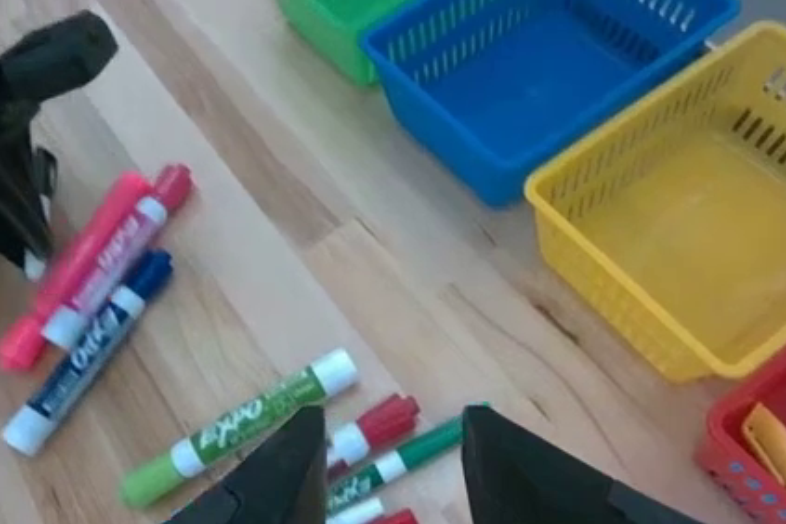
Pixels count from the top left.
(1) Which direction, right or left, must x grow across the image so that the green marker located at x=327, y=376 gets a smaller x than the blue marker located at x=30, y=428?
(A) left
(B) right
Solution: A
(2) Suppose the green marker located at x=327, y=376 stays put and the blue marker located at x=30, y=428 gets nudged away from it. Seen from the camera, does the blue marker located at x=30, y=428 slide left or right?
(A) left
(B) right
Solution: A
